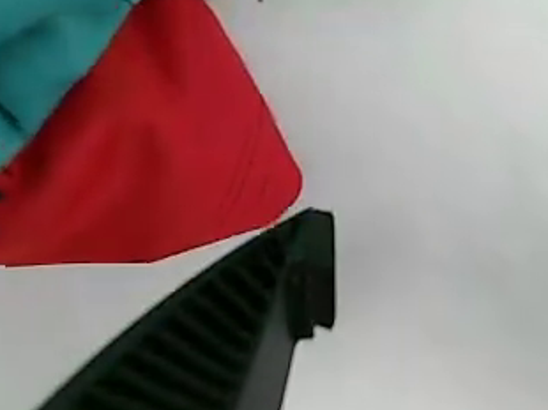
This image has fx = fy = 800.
the surface at 409,71 distance from viewpoint (centimeters) = 20.1
nearer the camera, the surface at 43,52 or the surface at 442,131 = surface at 43,52
the surface at 94,391 z distance from camera (centimeters) = 9.4
the surface at 248,181 distance from viewpoint (centimeters) = 20.5
the surface at 437,133 z-depth (centimeters) = 20.5
the surface at 391,149 z-depth (centimeters) = 21.0
range the surface at 442,131 to the surface at 43,52 (centimeters) = 9.9
